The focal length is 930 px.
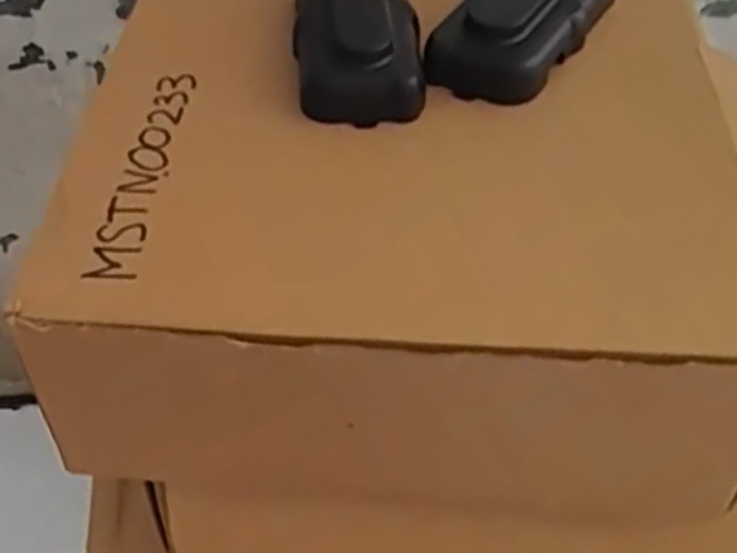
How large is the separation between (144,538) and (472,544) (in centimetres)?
16.9

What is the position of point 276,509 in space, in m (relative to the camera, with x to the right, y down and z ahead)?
(-0.038, 0.095, 0.382)

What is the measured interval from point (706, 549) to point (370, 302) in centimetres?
17.0

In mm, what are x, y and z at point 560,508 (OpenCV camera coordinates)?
(72, 88, 367)

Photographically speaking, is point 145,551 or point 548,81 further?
point 145,551

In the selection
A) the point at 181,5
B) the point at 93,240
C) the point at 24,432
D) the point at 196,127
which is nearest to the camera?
the point at 93,240

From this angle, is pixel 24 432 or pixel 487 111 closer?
pixel 487 111

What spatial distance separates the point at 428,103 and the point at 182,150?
102 millimetres

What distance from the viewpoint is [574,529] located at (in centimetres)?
37.1

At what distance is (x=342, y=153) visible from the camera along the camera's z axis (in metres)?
0.36

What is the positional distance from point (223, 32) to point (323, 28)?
0.05 metres

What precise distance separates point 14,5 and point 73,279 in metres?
0.86

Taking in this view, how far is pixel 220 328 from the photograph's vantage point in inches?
11.86

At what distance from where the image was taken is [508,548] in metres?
0.38

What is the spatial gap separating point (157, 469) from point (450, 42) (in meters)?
0.21

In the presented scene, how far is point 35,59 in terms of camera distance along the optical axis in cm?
110.0

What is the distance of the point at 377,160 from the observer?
363 mm

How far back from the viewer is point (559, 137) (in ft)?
1.23

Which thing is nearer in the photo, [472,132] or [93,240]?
[93,240]

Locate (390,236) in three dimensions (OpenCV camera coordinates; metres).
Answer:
(0.008, -0.015, 0.345)

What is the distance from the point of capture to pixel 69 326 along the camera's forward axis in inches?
12.02

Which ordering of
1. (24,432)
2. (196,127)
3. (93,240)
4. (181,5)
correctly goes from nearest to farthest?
(93,240) < (196,127) < (181,5) < (24,432)

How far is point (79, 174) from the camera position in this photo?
34.1cm
